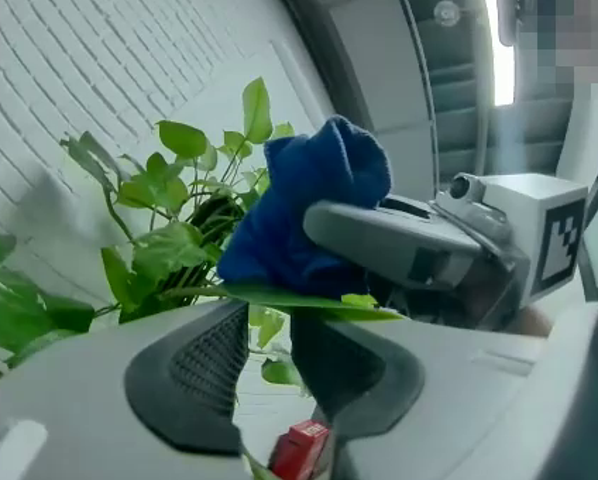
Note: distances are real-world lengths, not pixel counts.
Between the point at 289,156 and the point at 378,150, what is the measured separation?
0.055 m

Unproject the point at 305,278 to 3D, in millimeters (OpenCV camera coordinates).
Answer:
(4, 22, 121)

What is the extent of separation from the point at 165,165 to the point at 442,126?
2.663 m

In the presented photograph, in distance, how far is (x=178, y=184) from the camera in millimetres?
481

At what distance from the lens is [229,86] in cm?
79.3

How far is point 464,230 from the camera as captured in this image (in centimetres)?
12.0

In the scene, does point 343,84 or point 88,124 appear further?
point 343,84

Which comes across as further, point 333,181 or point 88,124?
point 88,124

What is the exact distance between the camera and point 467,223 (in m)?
0.126

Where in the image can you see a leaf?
(301, 298)

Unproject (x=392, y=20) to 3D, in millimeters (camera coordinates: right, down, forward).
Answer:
(745, -1503, 982)

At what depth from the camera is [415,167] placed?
6.996 ft

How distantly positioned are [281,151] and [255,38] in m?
1.410

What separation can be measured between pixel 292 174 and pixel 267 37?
61.93 inches

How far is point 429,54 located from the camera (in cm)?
133.8

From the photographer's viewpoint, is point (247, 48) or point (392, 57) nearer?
point (247, 48)

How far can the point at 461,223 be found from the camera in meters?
0.127

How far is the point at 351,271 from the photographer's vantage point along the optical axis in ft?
0.409
